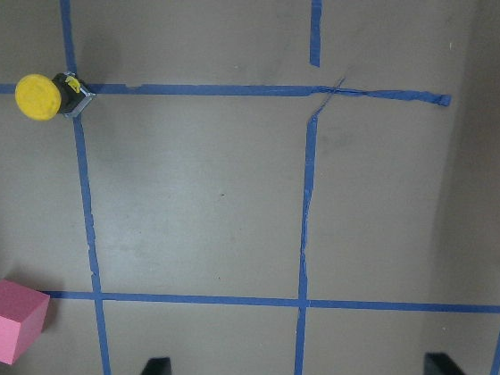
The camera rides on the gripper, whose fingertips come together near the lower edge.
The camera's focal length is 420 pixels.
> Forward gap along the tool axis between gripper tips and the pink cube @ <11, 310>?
28.5 centimeters
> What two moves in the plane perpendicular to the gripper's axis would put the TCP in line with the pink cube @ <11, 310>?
29.3 centimeters left / 7.7 centimeters down
